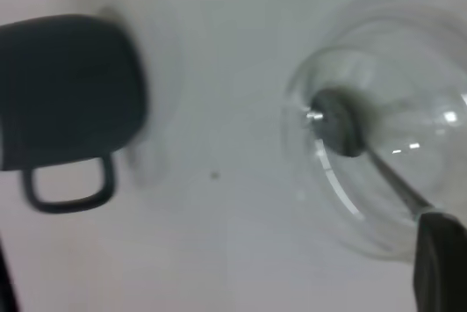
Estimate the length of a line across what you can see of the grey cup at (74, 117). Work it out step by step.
Actual size ~ 12.6 cm
Opposite edges: (74, 15), (74, 212)
Size in pixels = 212 - 15 = 197 px
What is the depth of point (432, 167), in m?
0.186
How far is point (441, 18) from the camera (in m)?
0.171
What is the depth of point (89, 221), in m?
0.483
